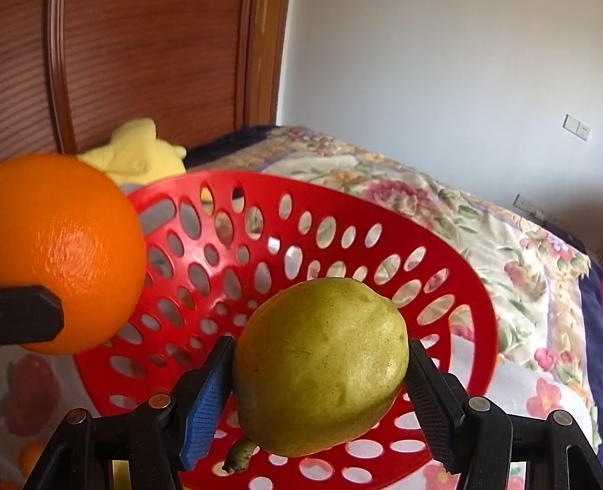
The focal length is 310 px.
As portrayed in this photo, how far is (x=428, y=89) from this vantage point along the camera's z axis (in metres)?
1.521

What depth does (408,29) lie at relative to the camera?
1372 millimetres

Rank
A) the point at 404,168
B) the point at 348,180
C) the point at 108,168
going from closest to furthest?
the point at 108,168, the point at 348,180, the point at 404,168

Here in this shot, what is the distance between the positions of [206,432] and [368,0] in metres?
2.052

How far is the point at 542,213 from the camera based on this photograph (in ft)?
4.752

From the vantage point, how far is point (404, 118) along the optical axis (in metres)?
1.709

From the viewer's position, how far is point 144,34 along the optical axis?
0.625 metres

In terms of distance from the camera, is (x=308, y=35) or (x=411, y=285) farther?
(x=308, y=35)

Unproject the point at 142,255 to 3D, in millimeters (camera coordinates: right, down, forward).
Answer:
(-59, 3, 104)

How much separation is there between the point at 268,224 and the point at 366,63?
1819mm

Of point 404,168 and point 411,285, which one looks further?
point 404,168

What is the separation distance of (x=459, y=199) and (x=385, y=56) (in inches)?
44.34

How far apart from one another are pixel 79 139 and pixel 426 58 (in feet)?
5.637

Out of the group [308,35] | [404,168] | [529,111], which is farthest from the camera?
[308,35]

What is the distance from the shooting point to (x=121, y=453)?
56 mm

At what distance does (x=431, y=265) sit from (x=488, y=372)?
0.100 metres

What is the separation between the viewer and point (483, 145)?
4.928 feet

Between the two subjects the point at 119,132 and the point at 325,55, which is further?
the point at 325,55

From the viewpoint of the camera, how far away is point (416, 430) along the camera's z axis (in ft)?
0.388

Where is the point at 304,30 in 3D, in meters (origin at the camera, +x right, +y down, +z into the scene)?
(-0.002, -1.447, 1.697)

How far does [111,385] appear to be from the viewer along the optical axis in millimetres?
113

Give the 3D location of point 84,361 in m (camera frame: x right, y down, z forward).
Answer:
(-0.104, 0.053, 0.110)
